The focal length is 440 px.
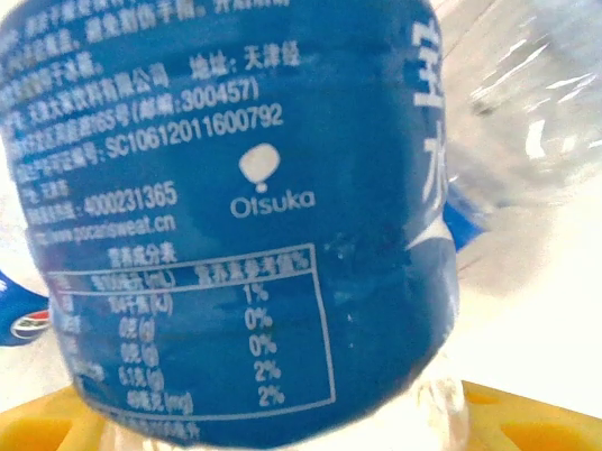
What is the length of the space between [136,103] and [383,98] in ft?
0.10

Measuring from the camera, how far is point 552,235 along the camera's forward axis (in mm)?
147

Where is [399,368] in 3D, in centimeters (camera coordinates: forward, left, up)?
(6.1, -1.4, -2.0)

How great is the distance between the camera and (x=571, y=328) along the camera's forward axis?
5.74 inches

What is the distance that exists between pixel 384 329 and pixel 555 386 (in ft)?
0.40

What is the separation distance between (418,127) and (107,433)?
0.210 ft

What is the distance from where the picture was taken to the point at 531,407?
0.240 feet

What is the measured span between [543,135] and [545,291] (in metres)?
0.06

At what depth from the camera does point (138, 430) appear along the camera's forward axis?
59 millimetres

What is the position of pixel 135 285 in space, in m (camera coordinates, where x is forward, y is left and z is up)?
(0.055, 0.021, -0.008)

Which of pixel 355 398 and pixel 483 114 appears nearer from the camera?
pixel 355 398

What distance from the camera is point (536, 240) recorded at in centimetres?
14.8

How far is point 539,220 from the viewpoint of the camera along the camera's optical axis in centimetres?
14.8

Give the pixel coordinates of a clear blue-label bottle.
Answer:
[238, 220]

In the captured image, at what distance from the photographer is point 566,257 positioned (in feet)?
0.48

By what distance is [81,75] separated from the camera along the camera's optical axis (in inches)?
2.05

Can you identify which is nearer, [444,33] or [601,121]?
[601,121]

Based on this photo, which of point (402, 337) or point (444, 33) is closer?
point (402, 337)
